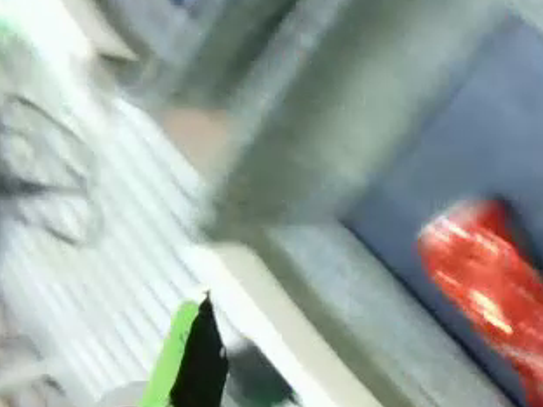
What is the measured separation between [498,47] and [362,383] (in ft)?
0.64

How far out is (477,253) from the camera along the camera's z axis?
1.007ft

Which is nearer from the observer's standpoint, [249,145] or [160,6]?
[249,145]

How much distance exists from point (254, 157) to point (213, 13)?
0.08 metres

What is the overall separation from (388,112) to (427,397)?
16.3 cm

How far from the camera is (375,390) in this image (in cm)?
32.6

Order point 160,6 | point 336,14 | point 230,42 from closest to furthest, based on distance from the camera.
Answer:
point 336,14 < point 230,42 < point 160,6

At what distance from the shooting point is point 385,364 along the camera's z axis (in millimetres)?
346

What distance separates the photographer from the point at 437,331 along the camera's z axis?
13.99 inches

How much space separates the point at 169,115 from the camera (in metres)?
0.46

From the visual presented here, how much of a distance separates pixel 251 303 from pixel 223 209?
5.3 cm

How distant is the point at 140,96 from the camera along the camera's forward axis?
0.34m

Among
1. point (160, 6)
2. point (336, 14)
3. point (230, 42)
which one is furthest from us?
point (160, 6)

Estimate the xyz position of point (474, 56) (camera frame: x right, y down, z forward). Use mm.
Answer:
(108, -79, 322)

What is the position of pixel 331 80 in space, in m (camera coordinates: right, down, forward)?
(0.031, -0.064, 0.325)

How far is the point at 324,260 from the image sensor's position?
1.208 ft

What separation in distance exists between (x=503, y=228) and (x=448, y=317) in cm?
6.9

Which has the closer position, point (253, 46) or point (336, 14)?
point (336, 14)

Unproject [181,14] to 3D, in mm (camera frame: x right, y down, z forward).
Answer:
(-63, -125, 410)

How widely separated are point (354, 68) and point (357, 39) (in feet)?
0.07

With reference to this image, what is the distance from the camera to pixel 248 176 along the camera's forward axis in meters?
0.33

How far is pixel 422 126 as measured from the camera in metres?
0.34
